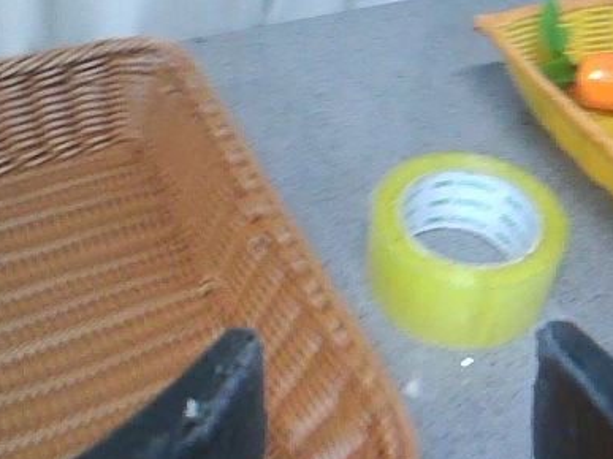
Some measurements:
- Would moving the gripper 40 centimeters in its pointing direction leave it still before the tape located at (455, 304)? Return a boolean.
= False
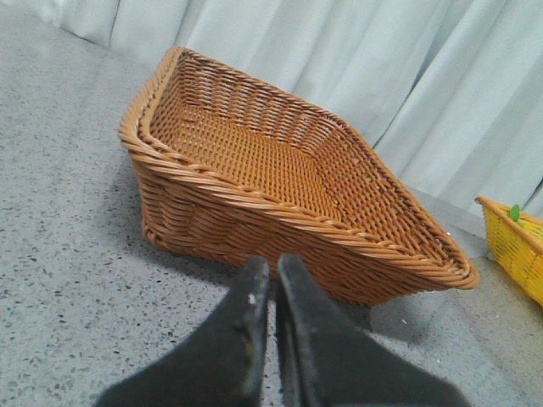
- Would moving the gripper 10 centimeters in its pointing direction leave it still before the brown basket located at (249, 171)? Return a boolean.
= True
